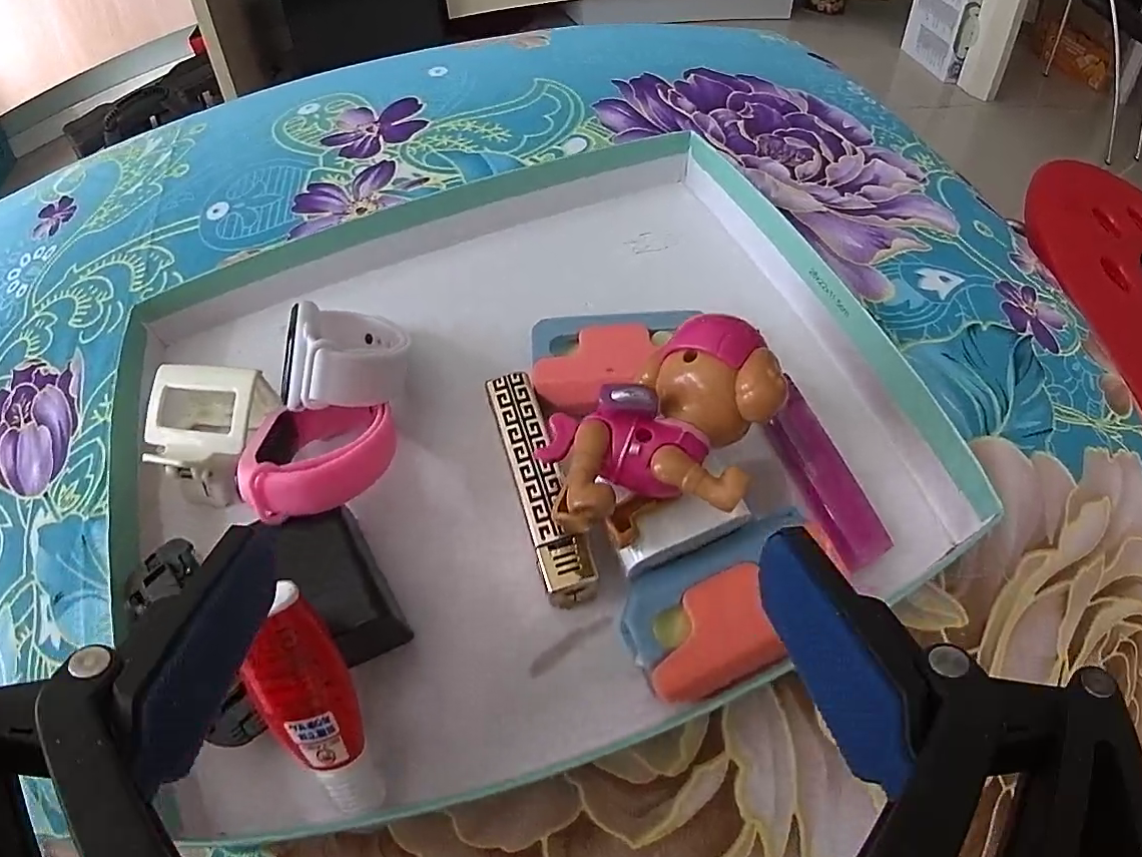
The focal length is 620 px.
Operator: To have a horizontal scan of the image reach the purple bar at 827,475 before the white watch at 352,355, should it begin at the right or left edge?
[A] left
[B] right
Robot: B
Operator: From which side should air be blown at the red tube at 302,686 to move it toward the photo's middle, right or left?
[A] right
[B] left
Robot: B
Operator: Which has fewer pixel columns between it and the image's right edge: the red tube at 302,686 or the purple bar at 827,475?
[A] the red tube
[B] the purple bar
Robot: B
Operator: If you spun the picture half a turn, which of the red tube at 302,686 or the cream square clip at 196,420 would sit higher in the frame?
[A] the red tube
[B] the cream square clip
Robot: A
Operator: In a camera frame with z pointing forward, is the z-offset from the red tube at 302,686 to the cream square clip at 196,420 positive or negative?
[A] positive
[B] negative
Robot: A
